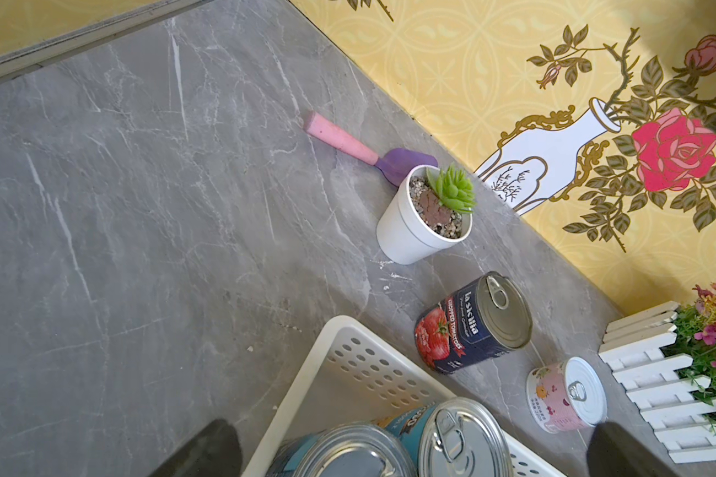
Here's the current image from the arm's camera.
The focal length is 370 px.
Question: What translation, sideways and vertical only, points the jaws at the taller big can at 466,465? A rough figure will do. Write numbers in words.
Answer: Right by forty-one millimetres / down by one hundred sixty-five millimetres.

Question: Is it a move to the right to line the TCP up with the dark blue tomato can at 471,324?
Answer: Yes.

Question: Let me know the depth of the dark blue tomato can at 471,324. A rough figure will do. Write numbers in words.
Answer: Three hundred fifty millimetres.

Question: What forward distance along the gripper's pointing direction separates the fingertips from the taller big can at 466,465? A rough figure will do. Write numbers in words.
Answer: One hundred millimetres.

